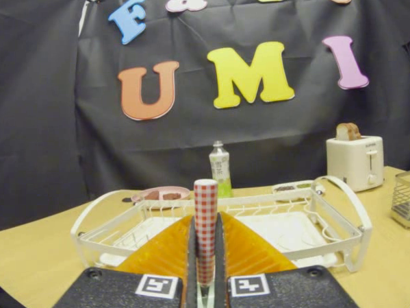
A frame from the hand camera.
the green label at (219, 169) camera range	64.8 cm
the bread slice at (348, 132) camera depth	58.6 cm
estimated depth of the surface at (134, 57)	96.7 cm
